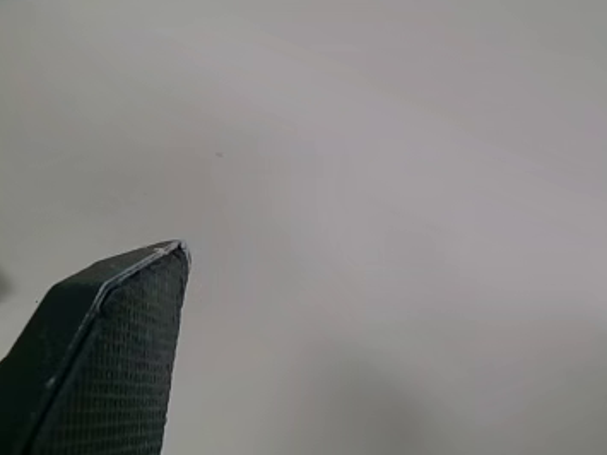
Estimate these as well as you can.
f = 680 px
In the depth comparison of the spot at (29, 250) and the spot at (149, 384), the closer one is the spot at (149, 384).
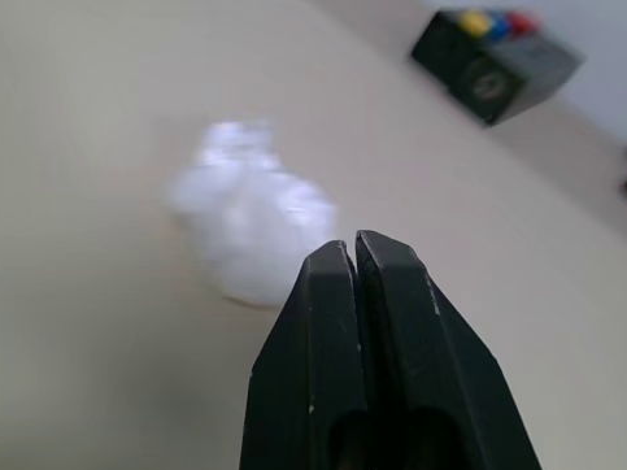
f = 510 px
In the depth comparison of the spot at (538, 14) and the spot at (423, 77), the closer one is the spot at (423, 77).
